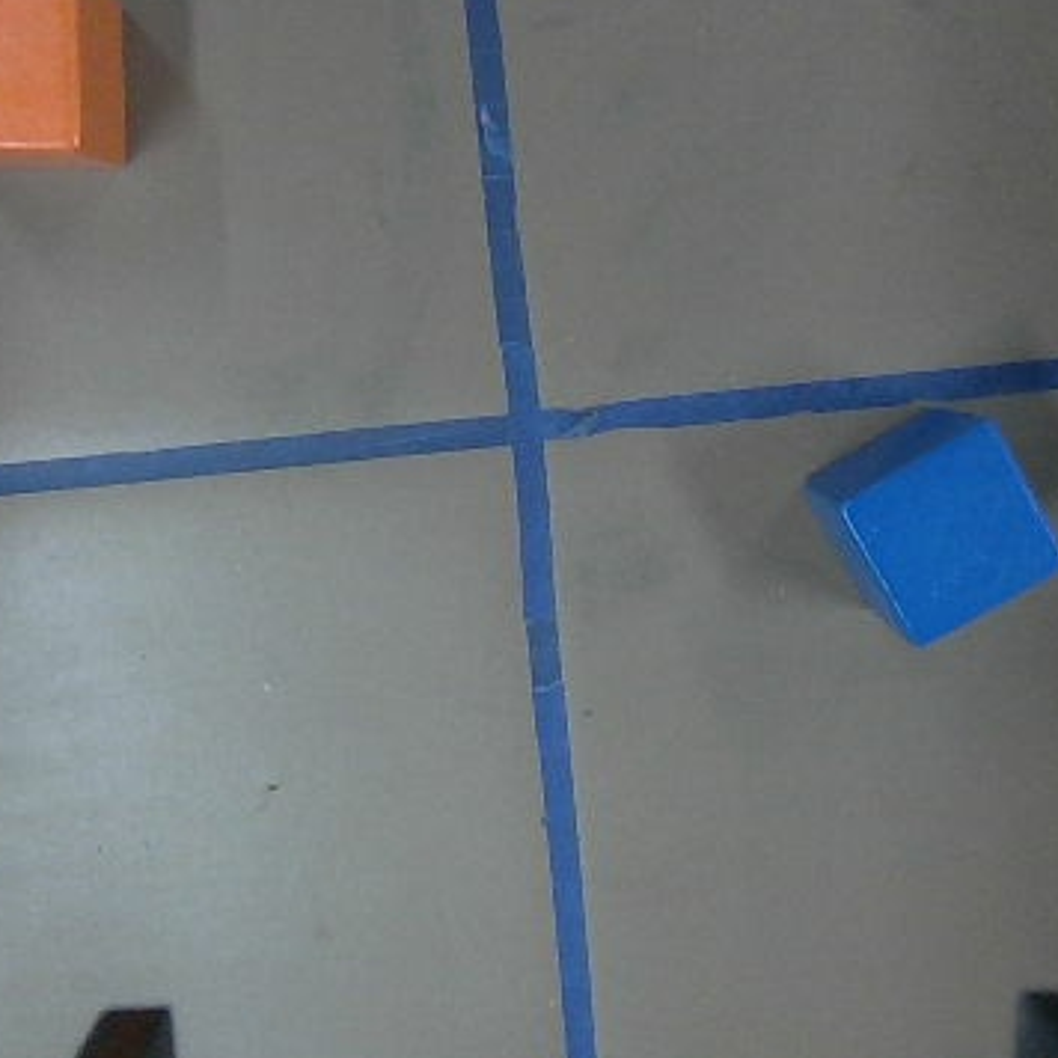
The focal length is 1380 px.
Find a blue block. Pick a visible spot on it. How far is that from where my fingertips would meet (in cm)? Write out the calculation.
Where the fingertips would meet: at (586, 1029), depth ≈ 16.0 cm
Blue block: at (937, 524), depth ≈ 38.5 cm
Ahead = object depth - fingertip depth = 38.5 - 16.0 = 22.5 cm
Right of the fingertips ≈ 11.4 cm
Down from the fingertips ≈ -6.0 cm
Total distance = √(ahead² + right² + down²) = √(22.5² + 11.4² + (-6.0)²) = 25.9 cm
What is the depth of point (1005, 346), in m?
0.428
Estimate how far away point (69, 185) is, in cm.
42.3
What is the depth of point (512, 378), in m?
0.431
